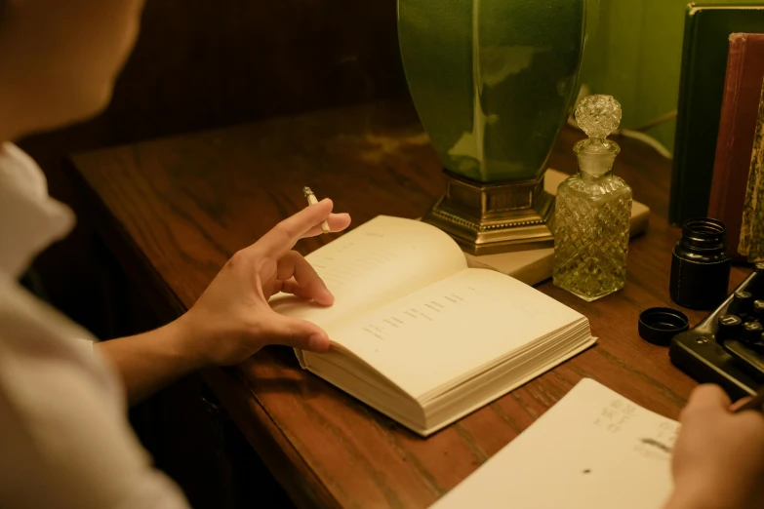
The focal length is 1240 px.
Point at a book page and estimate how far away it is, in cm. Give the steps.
Pixel: (453, 330)
Opposite edges: (347, 349), (580, 314)
Size in pixels = √((580 − 347)² + (349 − 314)²) = 236 px
Physical size ≈ 16.2 cm
Depth = focal length × physical size / size in pixels = 1240 × 16.2 / 236 = 85.1 cm
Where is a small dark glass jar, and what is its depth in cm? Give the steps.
Pixel: (701, 265)
Opposite edges: (696, 308), (704, 217)
Size in pixels = √((704 − 696)² + (308 − 217)²) = 91 px
Physical size ≈ 6.7 cm
Depth = focal length × physical size / size in pixels = 1240 × 6.7 / 91 = 91.3 cm
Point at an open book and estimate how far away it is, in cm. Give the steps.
Pixel: (428, 324)
Opposite edges: (273, 297), (586, 347)
Size in pixels = √((586 − 273)² + (347 − 297)²) = 317 px
Physical size ≈ 22.1 cm
Depth = focal length × physical size / size in pixels = 1240 × 22.1 / 317 = 86.4 cm
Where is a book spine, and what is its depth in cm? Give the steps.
Pixel: (682, 115)
Opposite edges: (672, 222), (692, 4)
Size in pixels = √((692 − 672)² + (222 − 4)²) = 219 px
Physical size ≈ 17.9 cm
Depth = focal length × physical size / size in pixels = 1240 × 17.9 / 219 = 101.4 cm
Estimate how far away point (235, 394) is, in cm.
86.1
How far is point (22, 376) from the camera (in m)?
0.62
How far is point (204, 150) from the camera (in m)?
1.31
